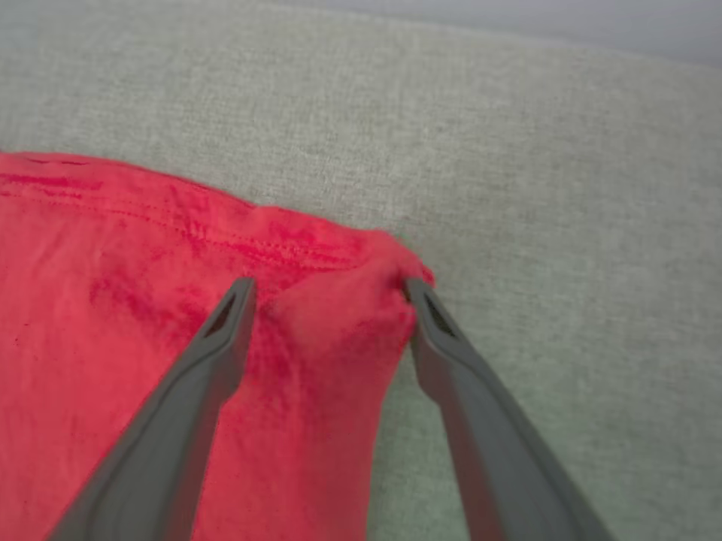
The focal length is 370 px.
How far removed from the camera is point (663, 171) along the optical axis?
13.9cm

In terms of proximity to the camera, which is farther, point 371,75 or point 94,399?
point 371,75

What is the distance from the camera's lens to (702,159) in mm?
141

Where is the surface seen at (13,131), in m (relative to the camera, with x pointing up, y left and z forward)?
(0.058, 0.145, 0.134)

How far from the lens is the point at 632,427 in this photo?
12.0 centimetres

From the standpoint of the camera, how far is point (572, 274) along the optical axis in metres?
0.128

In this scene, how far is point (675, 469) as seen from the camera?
11.8 cm

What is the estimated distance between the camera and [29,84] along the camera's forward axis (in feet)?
0.457

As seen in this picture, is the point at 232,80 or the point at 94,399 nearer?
the point at 94,399

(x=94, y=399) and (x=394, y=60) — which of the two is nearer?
(x=94, y=399)

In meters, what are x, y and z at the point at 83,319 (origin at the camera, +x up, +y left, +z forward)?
(-0.017, 0.094, 0.115)

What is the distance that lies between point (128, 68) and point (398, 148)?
0.118m

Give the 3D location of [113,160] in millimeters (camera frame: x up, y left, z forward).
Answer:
(42, 95, 130)

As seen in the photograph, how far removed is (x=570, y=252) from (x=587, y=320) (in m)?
0.023

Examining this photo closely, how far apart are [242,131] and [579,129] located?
12.6cm

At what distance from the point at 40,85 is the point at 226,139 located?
0.091m

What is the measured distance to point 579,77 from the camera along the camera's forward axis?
15.0 cm

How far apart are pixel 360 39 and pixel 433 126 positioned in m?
0.052

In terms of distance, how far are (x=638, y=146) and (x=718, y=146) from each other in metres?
0.033

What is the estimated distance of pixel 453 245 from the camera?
12.8 cm

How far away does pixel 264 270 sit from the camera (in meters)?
0.122
